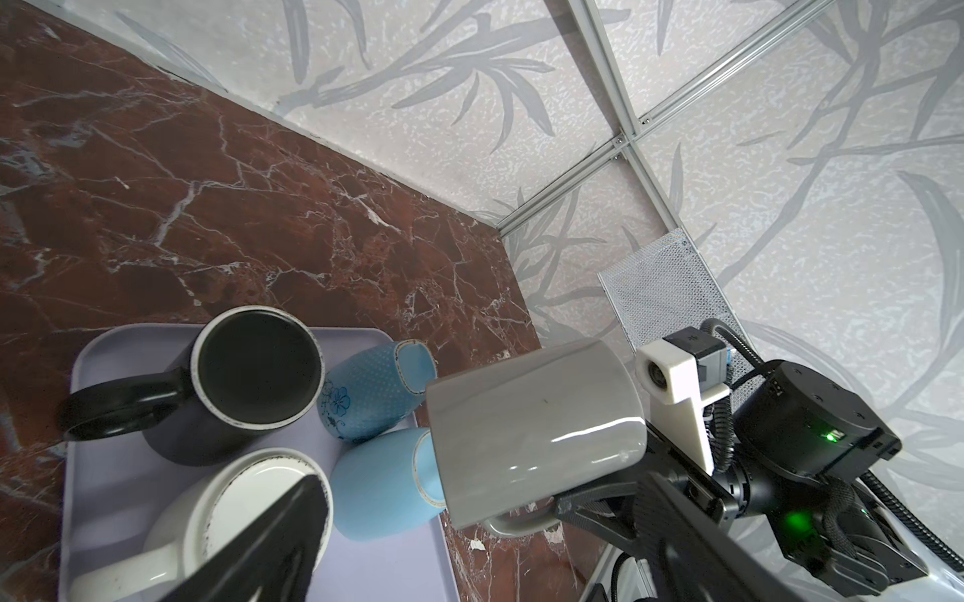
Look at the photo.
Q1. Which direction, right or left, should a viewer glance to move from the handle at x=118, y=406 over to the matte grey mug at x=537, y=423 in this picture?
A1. Right.

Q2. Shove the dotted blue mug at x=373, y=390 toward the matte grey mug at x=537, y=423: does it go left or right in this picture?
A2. Right.

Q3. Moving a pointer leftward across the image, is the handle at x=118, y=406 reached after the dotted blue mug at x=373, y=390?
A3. Yes.

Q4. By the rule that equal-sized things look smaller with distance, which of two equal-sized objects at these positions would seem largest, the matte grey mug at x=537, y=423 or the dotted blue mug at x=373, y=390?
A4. The matte grey mug.

